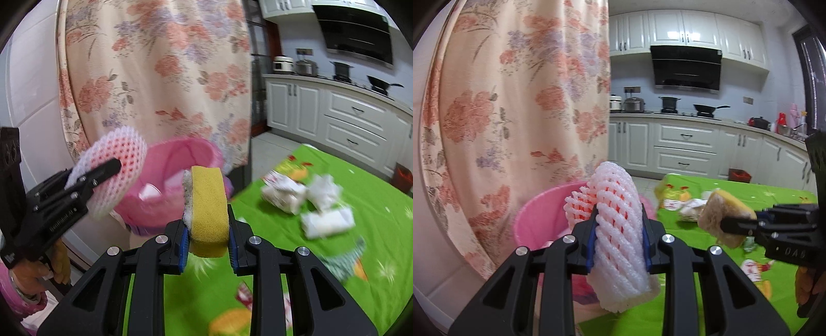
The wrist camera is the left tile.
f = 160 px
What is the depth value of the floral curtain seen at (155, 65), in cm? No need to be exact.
around 38 centimeters
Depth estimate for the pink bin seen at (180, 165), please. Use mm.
around 439 millimeters
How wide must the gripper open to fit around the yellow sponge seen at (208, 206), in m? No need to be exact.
around 0.03 meters
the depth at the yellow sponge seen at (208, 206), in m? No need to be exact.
around 0.10 meters
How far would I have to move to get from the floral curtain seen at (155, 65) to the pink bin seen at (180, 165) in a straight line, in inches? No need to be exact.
around 12 inches
